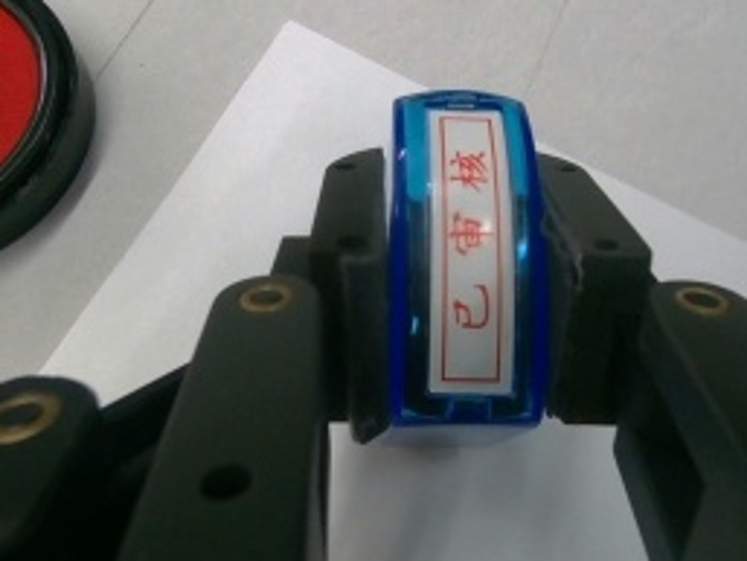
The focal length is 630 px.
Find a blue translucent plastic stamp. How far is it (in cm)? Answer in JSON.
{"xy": [469, 257], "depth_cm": 8.8}
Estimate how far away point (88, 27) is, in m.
0.147
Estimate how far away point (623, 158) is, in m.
0.149
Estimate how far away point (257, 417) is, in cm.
6.0
